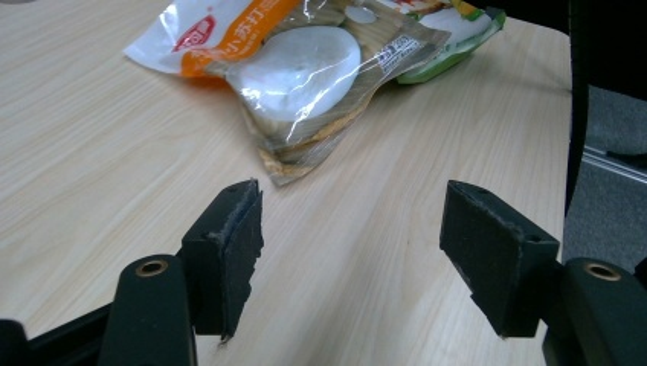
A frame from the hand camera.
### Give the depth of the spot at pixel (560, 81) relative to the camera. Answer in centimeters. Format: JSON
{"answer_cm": 29.1}

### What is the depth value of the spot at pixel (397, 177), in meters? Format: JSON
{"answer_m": 0.213}

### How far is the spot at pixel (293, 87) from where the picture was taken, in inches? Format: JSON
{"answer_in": 8.2}

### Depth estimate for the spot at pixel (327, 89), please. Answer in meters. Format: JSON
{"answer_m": 0.207}

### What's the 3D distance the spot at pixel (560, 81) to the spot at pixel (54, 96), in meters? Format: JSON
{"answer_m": 0.412}

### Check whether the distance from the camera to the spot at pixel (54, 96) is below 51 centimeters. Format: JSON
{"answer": true}

